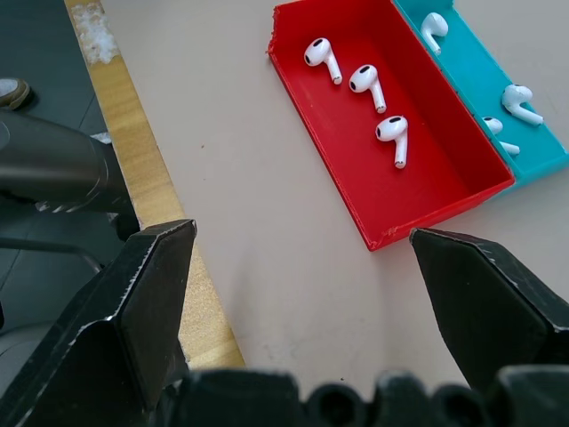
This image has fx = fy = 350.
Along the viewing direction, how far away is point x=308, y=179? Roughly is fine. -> roughly 20 cm
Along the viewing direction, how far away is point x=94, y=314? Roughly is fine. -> roughly 6 cm
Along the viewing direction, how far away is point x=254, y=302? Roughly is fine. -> roughly 17 cm
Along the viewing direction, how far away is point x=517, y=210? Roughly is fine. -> roughly 20 cm
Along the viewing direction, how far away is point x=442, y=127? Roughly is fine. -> roughly 20 cm
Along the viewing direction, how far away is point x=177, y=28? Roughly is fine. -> roughly 23 cm
